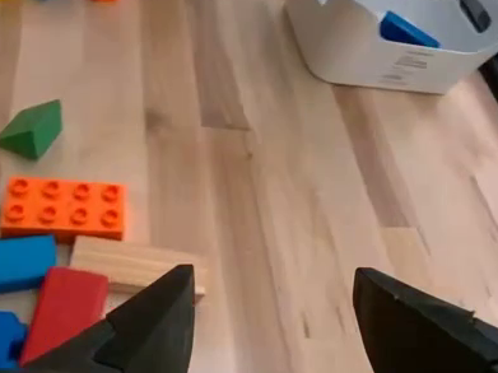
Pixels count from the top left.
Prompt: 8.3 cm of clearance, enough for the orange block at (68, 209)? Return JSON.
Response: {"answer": true}

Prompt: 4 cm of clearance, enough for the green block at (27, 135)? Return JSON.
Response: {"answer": true}

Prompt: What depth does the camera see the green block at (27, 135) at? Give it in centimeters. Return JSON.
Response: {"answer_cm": 24.2}

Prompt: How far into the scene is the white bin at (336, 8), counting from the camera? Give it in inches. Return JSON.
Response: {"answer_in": 13.2}

